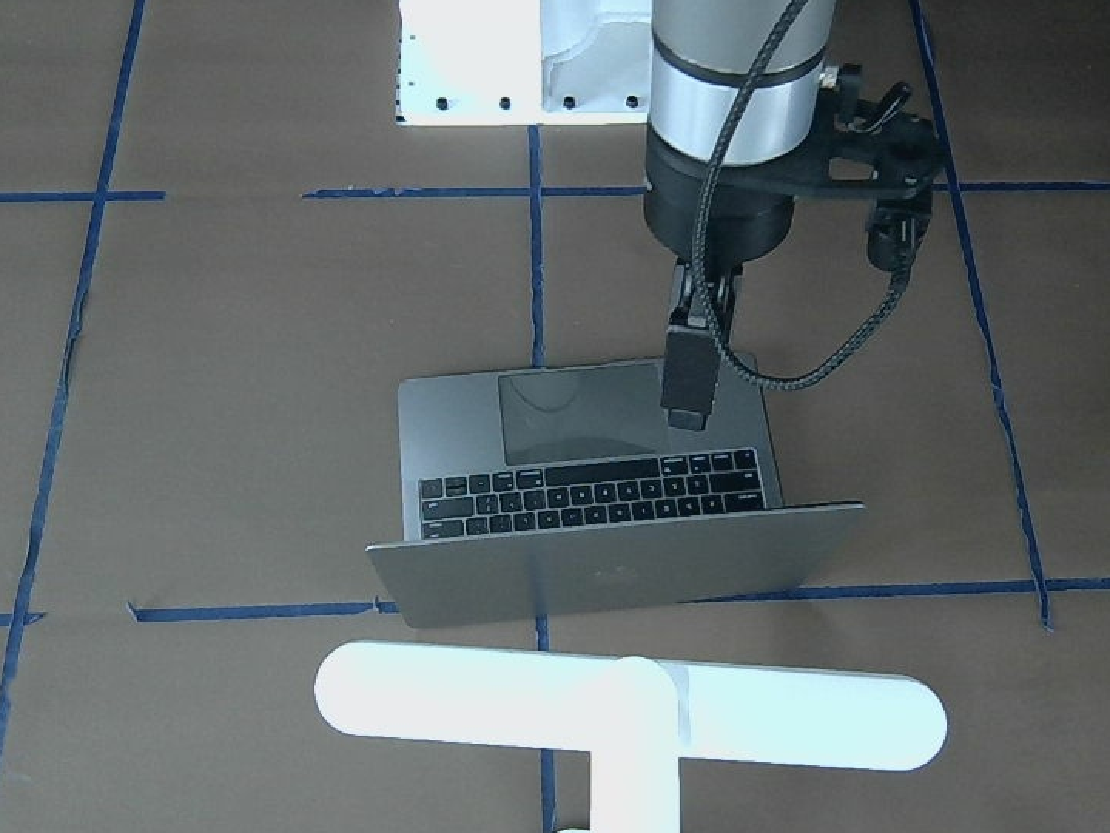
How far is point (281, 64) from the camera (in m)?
1.049
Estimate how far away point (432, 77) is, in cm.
103.1
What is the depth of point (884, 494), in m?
0.886
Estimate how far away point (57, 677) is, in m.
0.795
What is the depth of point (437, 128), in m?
1.016
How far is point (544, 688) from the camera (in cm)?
46.7
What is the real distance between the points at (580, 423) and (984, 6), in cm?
65.9
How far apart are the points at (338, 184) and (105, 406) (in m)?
0.289
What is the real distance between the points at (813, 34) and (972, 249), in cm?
62.8
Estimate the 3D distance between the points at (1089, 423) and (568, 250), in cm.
48.4
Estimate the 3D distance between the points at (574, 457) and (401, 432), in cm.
14.5
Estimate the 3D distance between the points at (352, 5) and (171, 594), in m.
0.629
